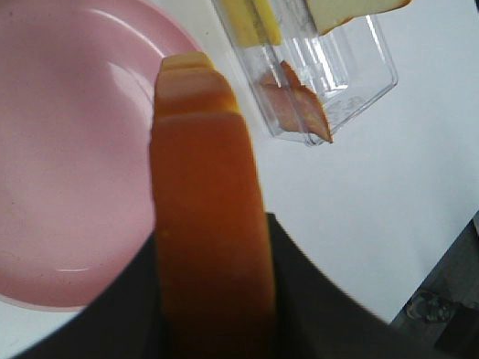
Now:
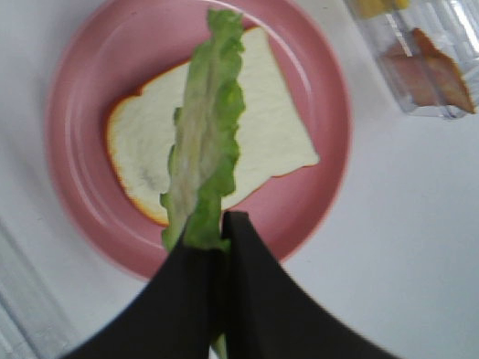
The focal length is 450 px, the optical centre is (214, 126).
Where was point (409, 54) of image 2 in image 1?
[280, 85]
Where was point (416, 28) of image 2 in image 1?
[284, 61]
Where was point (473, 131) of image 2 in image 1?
[325, 154]
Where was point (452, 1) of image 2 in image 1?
[313, 41]
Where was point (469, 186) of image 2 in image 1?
[320, 203]
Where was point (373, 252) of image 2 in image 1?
hidden
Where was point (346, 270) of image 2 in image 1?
hidden
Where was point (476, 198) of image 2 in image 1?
[325, 214]
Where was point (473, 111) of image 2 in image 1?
[331, 140]
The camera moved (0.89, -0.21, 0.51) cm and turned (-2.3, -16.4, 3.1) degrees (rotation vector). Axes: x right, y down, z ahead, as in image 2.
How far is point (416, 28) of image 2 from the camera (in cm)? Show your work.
In image 1: (284, 61)
Lens distortion: small
Corrected for the turn = (284, 61) rotated by (2.3, 16.4, -3.1) degrees = (422, 28)
Disparity in x = 422 − 416 = 6 px, too small to triangulate
Estimated depth ≈ 37.3 cm
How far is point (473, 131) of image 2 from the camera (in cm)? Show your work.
In image 1: (325, 154)
Lens distortion: small
Corrected for the turn = (325, 154) rotated by (2.3, 16.4, -3.1) degrees = (477, 128)
Disparity in x = 477 − 473 = 4 px, too small to triangulate
Estimated depth ≈ 39.3 cm
